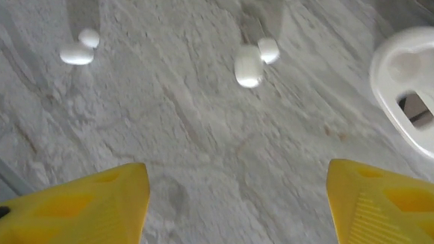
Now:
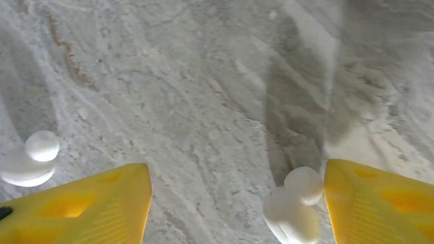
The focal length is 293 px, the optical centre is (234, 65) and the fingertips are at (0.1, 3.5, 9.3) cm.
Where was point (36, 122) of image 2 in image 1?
[86, 26]
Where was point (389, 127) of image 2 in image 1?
[302, 6]
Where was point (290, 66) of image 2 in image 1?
out of view
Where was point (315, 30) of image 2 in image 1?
out of view
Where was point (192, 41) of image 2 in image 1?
out of view
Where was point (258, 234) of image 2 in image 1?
[224, 97]
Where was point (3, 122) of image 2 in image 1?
[64, 29]
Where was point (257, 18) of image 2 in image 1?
out of view
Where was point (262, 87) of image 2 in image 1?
out of view
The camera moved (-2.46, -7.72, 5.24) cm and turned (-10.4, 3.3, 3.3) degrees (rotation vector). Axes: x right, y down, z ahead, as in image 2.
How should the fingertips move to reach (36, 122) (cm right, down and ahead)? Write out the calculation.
In image 1: (86, 26)
Lens distortion: small
Corrected for the turn = (86, 26) rotated by (10.4, -3.3, -3.3) degrees = (54, -22)
Parallax in y = -22 − 122 = -144 px
Pixels from centre = -22 − 65 = -87 px
Depth = (focal length × move down − pixels from centre × move ahead) / parallax = (293 × (-7.72) − (-87) × 5.24) / (-144) = (-2261.96 − (-455.88)) / (-144) = -1806.08 / (-144) = 12.5 cm
Right of the camera ≈ -8.6 cm
Down from the camera ≈ 2.5 cm
From the fingertips = (right, down, depth) − fingertips = (-8.6, 2.5, 12.5) − (0.1, 3.5, 9.3) = (-8.7, -1.0, 3.2) cm
Between the fingers? no
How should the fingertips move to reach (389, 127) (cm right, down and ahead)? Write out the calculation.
In image 1: (302, 6)
Lens distortion: small
Corrected for the turn = (302, 6) rotated by (10.4, -3.3, -3.3) degrees = (282, -55)
Parallax in y = -55 − 127 = -182 px
Pixels from centre = -55 − 65 = -120 px
Depth = (focal length × move down − pixels from centre × move ahead) / parallax = (293 × (-7.72) − (-120) × 5.24) / (-182) = (-2261.96 − (-628.8)) / (-182) = -1633.16 / (-182) = 9.0 cm
Right of the camera = (x − centre x) × depth / focal length = (389 − 234) × 9.0 / 293 = 4.8 cm
Down from the camera = (y − centre y) × depth / focal length = (127 − 65) × 9.0 / 293 = 1.9 cm
From the fingertips = (right, down, depth) − fingertips = (4.8, 1.9, 9.0) − (0.1, 3.5, 9.3) = (4.7, -1.6, -0.3) cm
Between the fingers? maybe
